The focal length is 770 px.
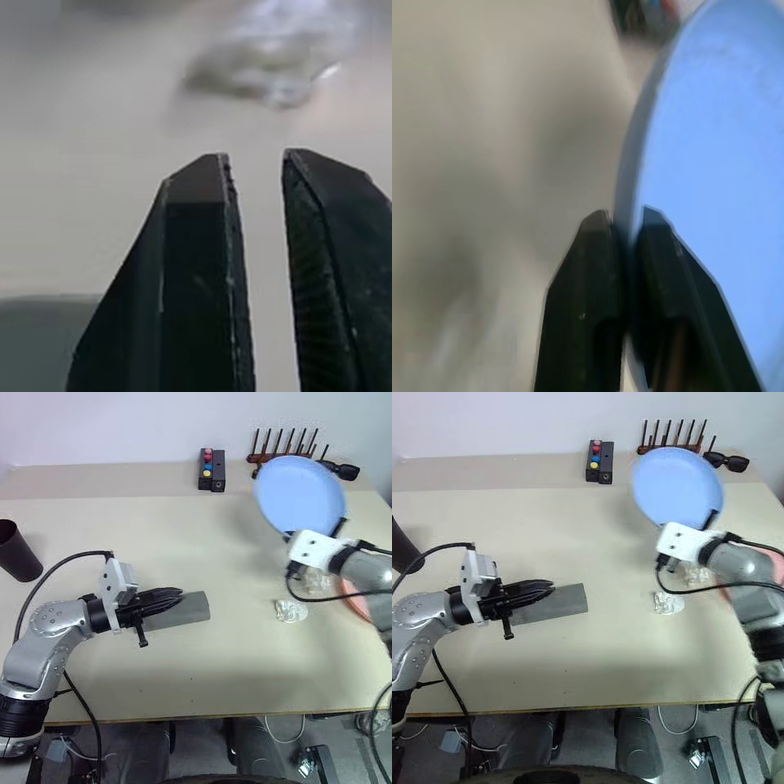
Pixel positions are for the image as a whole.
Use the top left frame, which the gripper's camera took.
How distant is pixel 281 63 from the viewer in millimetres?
313

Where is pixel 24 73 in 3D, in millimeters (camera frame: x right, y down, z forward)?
(-74, -53, 327)

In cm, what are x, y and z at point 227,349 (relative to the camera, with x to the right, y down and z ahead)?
(0.3, 1.2, 6.3)

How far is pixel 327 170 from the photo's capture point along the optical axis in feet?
0.278

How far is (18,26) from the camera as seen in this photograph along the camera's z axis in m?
0.354

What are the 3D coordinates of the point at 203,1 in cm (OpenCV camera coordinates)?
(0.4, -9.7, 37.5)

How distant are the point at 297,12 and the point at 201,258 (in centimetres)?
25.6

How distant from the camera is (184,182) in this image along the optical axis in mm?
85

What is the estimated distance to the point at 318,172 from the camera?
84 mm

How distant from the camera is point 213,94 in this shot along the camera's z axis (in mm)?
321

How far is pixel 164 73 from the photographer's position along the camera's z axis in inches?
13.01

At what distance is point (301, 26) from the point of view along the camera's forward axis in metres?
0.310

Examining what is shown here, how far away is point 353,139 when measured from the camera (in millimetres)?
301
